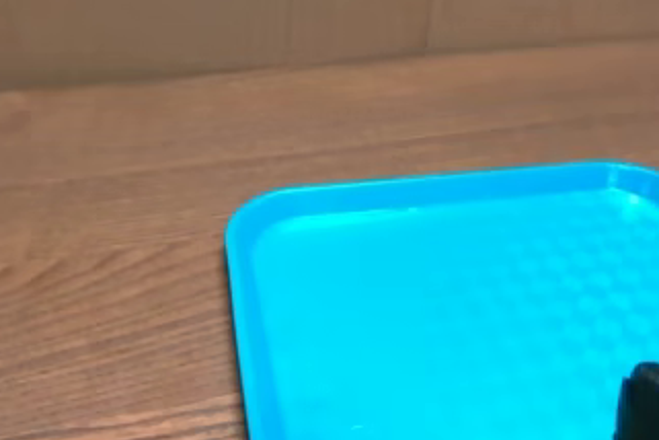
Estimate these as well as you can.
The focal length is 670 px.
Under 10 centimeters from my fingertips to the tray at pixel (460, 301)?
Nope
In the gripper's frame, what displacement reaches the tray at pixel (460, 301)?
8.8 centimeters to the right, 15.3 centimeters down and 21.5 centimeters forward
